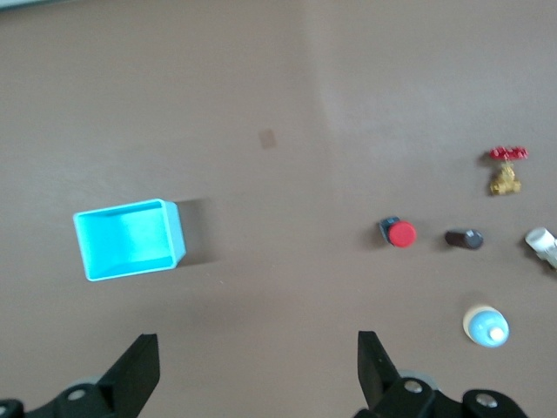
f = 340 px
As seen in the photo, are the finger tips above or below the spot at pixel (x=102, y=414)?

The finger tips appear above the spot at pixel (x=102, y=414) in the photo.

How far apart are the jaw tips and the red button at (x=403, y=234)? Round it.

It's 0.37m.

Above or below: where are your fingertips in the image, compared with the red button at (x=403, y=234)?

In the image, the fingertips are below the red button at (x=403, y=234).

